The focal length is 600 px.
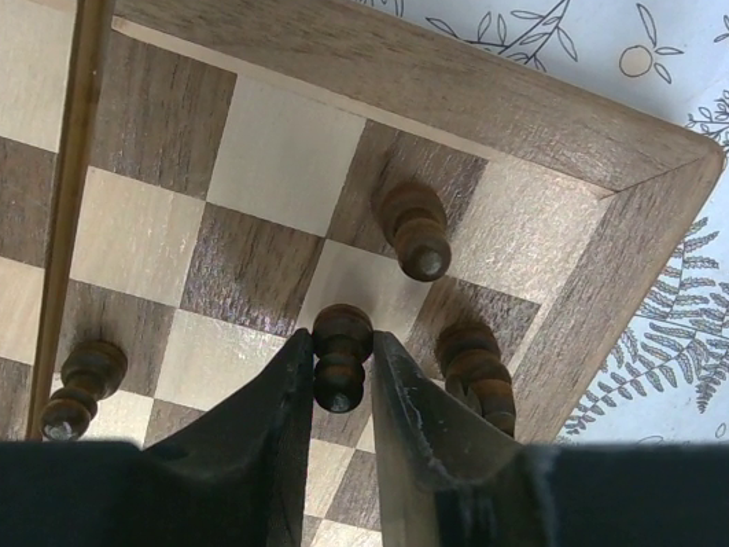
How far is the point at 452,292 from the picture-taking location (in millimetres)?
154

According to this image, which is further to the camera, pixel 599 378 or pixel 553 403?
pixel 599 378

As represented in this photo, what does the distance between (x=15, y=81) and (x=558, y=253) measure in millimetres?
132

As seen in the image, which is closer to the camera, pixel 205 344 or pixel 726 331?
pixel 205 344

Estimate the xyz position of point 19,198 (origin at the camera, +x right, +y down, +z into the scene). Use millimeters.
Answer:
(-82, -18, 138)

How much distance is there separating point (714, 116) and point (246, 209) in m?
0.128

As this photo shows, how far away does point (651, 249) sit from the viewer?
0.496ft

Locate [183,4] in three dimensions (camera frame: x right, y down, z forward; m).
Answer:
(-0.038, -0.056, 0.121)

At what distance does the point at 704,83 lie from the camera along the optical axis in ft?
0.520

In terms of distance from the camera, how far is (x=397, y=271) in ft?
0.494

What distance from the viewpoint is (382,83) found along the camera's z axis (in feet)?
0.426

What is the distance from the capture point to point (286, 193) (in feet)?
0.459

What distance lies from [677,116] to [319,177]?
0.100 meters

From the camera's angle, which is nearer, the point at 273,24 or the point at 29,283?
the point at 273,24

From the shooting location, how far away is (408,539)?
0.072m

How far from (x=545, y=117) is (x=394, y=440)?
84mm

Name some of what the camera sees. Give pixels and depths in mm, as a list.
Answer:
- dark pawn (342, 341): 140 mm

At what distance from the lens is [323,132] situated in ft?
0.440
